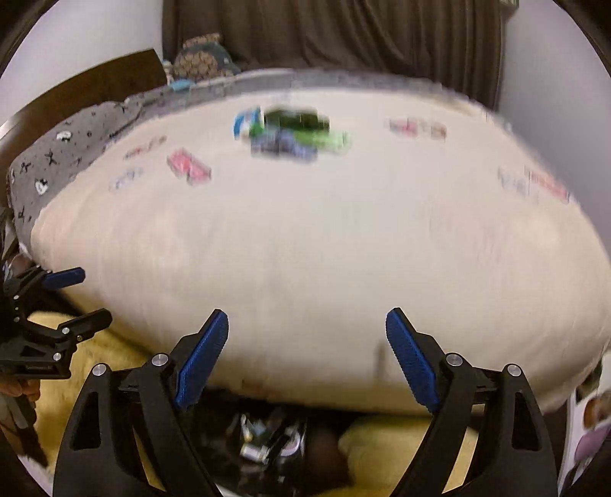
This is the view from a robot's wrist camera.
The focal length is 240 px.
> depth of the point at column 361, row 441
Somewhere near 26 centimetres.
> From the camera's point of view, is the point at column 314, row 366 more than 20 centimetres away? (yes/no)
no
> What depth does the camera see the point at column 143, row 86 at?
The point at column 143, row 86 sits about 102 centimetres away.
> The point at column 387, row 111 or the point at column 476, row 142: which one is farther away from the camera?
The point at column 387, row 111 is deeper.
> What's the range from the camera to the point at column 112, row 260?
I'd say 19 centimetres.
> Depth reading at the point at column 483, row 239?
The depth is 15 centimetres.
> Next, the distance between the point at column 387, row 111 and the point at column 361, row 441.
Best guess: 59 centimetres.
